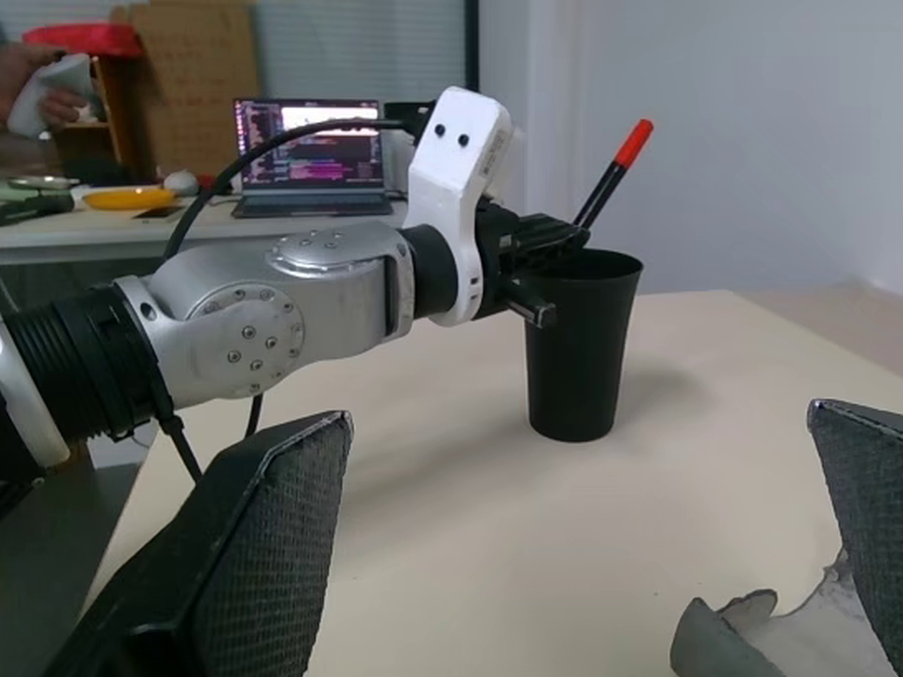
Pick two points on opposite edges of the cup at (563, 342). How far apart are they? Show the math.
Real size ≈ 6.2 cm
Edges: (526, 335), (622, 353)
Size in the image = √((622 - 526)² + (353 - 335)²) = 98 px
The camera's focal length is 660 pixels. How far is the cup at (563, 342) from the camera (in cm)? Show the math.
Depth = focal length · real size / size in the image = 660 · 6.2 / 98 = 41.8 cm
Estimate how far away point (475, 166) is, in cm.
30.5
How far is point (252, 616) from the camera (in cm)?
6.5
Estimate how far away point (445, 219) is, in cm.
31.8
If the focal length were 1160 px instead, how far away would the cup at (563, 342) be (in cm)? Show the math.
Depth = focal length · real size / size in the image = 1160 · 6.2 / 98 = 73.4 cm
